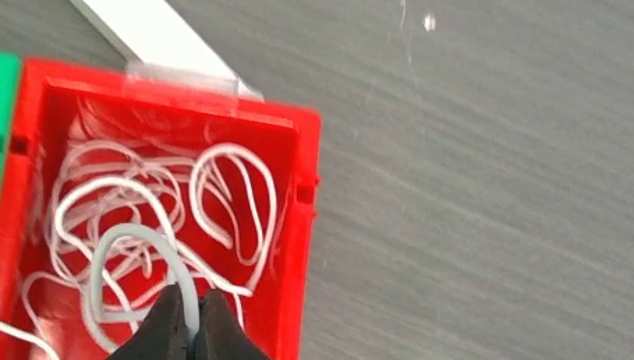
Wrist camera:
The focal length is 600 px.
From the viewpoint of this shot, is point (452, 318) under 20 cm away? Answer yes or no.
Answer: No.
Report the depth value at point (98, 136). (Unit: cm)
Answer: I'd say 27 cm.
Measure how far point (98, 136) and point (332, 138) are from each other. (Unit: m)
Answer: 0.13 m or so.
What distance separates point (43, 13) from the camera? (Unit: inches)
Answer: It's about 12 in away.
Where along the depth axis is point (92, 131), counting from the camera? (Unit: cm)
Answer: The depth is 27 cm.
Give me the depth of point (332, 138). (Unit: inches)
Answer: About 13 in.
